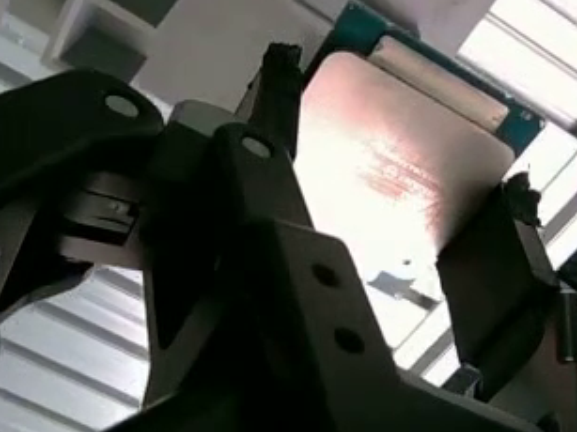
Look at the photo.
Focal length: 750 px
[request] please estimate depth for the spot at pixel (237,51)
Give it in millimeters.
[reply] About 318 millimeters from the camera.
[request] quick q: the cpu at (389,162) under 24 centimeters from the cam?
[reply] Yep.
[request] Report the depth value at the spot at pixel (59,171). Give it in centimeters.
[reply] It's about 9.5 centimeters away.
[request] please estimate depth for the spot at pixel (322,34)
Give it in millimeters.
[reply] Estimated at 310 millimeters.
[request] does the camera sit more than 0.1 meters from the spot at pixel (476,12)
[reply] Yep.
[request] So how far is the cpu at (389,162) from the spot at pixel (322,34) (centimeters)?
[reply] Estimated: 18.0 centimeters.
